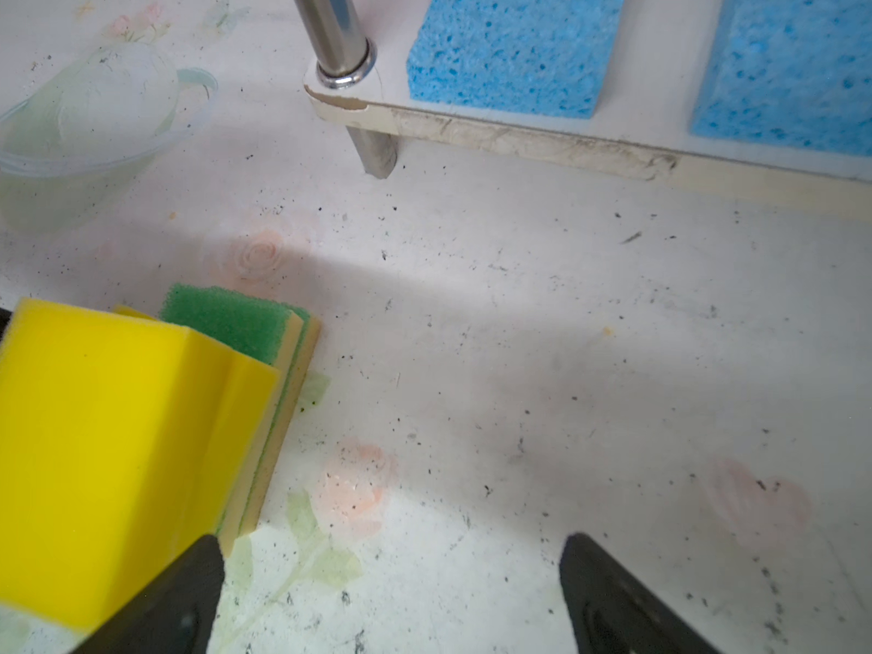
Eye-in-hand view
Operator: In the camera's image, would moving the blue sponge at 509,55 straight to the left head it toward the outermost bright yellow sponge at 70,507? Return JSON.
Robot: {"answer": "yes"}
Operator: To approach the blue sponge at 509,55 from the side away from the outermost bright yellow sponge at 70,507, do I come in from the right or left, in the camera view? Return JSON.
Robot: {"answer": "right"}
